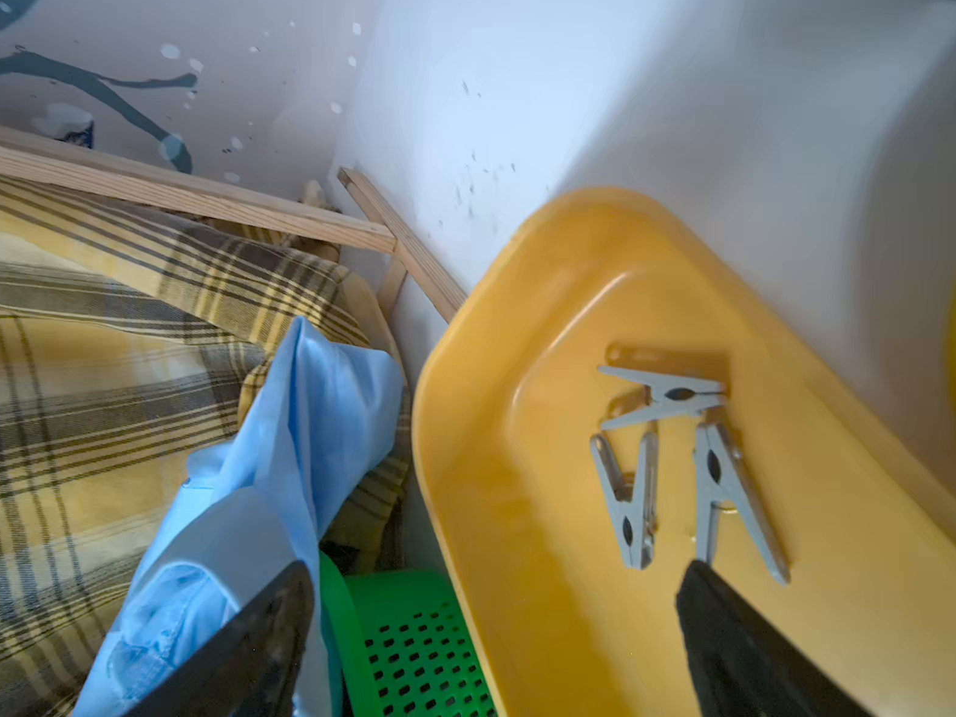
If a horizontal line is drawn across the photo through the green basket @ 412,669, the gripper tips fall above it.
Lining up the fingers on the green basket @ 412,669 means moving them 0.04m to the left and 0.14m down.
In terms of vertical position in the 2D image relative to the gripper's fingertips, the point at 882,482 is further up.
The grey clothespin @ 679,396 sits 0.12m from the gripper's fingertips.
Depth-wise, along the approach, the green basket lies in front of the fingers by 0.06m.
